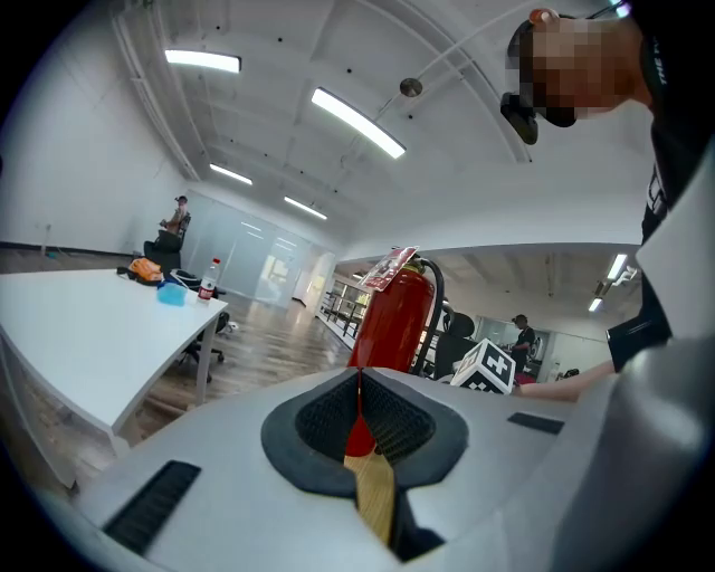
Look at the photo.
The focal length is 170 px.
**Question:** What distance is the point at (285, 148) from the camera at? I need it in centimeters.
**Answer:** 315.0 cm

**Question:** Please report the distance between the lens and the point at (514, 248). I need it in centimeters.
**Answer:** 155.3 cm

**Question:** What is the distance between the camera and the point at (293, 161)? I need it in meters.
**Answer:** 3.595 m

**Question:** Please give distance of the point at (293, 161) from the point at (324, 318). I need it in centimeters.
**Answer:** 464.5 cm

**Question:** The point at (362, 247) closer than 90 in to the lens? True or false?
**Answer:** False

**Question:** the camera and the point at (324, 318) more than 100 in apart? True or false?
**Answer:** True

